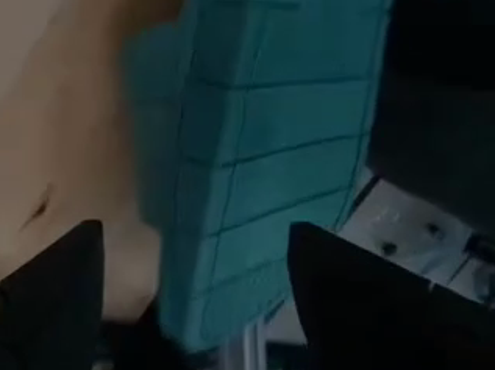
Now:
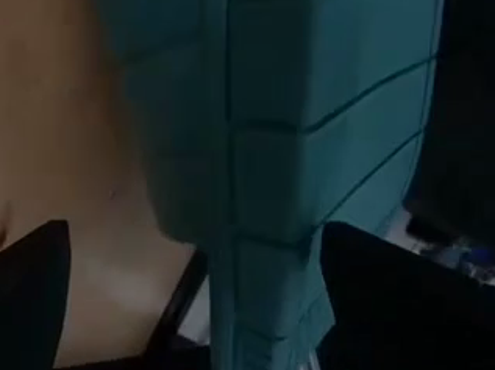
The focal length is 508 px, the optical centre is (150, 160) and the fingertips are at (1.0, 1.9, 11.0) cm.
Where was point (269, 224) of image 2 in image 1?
[192, 222]
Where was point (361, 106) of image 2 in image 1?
[276, 158]
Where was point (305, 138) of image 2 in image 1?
[216, 171]
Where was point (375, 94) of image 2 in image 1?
[294, 152]
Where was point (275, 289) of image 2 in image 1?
[192, 264]
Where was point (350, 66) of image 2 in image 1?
[266, 131]
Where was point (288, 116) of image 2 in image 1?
[207, 156]
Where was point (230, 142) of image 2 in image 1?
[177, 168]
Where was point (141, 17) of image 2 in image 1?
[143, 87]
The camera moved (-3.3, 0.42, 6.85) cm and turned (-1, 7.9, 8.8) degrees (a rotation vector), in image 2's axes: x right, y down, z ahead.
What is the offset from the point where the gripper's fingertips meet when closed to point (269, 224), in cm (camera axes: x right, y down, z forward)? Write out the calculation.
In image 1: (192, 222)
Lens distortion: small
With the camera's turn undone = (192, 222) rotated by (1, -7.9, -8.8) degrees = (130, 211)
Parallax in x = 130 - 269 = -139 px
Pixels from centre = 130 - 150 = -20 px
Depth = (focal length · move right - pixels from centre · move ahead) / parallax = (508 · (-3.3) - (-20) · 6.85) / (-139) = (-1676.4 - (-137)) / (-139) = -1539.4 / (-139) = 11.1 cm
Right of the camera = (x - centre x) · depth / focal length = (269 - 150) · 11.1 / 508 = 2.6 cm
Down from the camera = (y - centre y) · depth / focal length = (224 - 160) · 11.1 / 508 = 1.4 cm
From the fingertips = (right, down, depth) - fingertips = (2.6, 1.4, 11.1) - (1.0, 1.9, 11.0) = (1.6, -0.5, 0.1) cm
Between the fingers? yes
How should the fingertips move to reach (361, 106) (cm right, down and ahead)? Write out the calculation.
In image 1: (276, 158)
Lens distortion: small
With the camera's turn undone = (276, 158) rotated by (1, -7.9, -8.8) degrees = (202, 136)
Parallax in x = 202 - 361 = -159 px
Pixels from centre = 202 - 150 = 52 px
Depth = (focal length · move right - pixels from centre · move ahead) / parallax = (508 · (-3.3) - 52 · 6.85) / (-159) = (-1676.4 - 356.2) / (-159) = -2032.6 / (-159) = 12.8 cm
Right of the camera = (x - centre x) · depth / focal length = (361 - 150) · 12.8 / 508 = 5.3 cm
Down from the camera = (y - centre y) · depth / focal length = (106 - 160) · 12.8 / 508 = -1.4 cm
From the fingertips = (right, down, depth) - fingertips = (5.3, -1.4, 12.8) - (1.0, 1.9, 11.0) = (4.3, -3.3, 1.8) cm
Between the fingers? no
